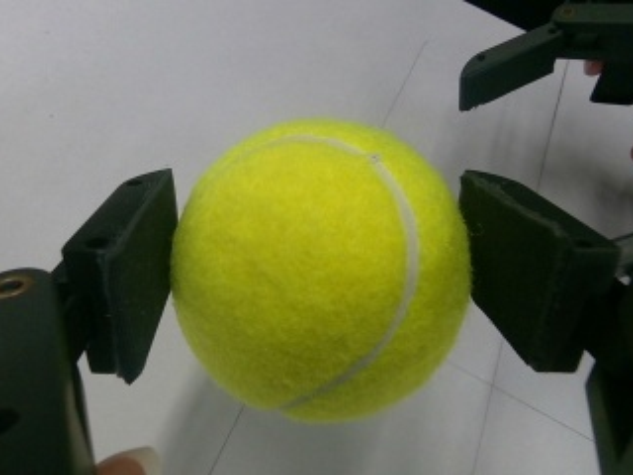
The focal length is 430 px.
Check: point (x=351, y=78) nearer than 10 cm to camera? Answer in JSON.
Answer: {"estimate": false}
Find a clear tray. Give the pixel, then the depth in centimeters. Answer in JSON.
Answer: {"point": null, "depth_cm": null}
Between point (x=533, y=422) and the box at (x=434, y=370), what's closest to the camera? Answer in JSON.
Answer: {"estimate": null}
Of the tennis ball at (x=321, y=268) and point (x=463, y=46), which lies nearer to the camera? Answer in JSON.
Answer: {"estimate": "tennis ball at (x=321, y=268)"}
